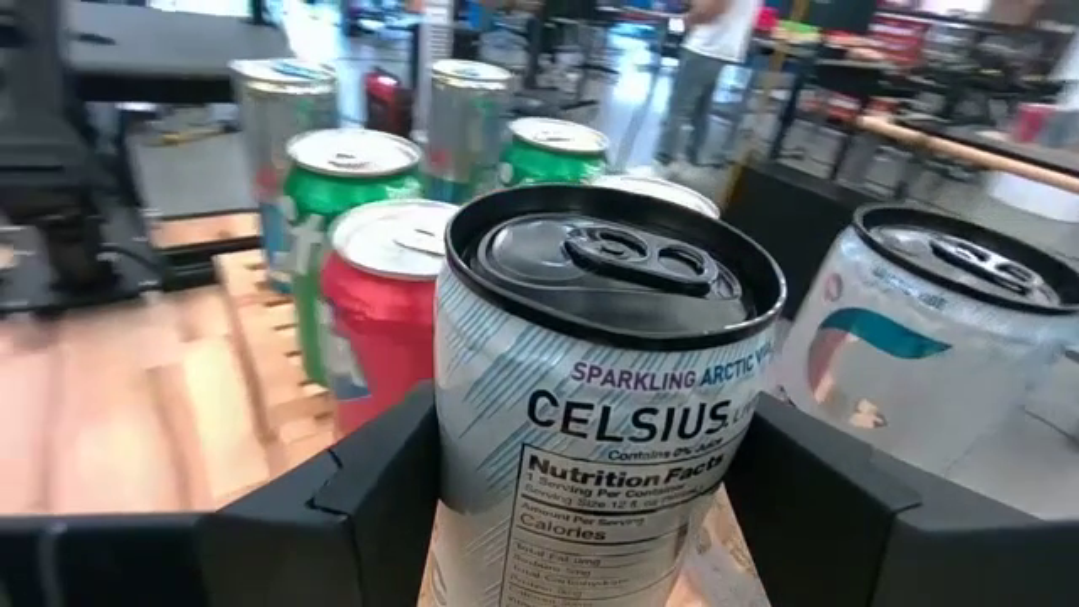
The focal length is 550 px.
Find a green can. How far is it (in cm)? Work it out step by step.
Location: (557, 152)
Edges: (504, 152), (606, 152)
Apparent size = 606 − 504 = 102 px
Actual size ≈ 5.4 cm
Depth = focal length × actual size / apparent size = 550 × 5.4 / 102 = 29.1 cm
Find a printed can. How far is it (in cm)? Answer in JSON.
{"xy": [931, 334], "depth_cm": 12.9}
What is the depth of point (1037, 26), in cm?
259.4
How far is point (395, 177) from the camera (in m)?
0.23
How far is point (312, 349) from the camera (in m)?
0.27
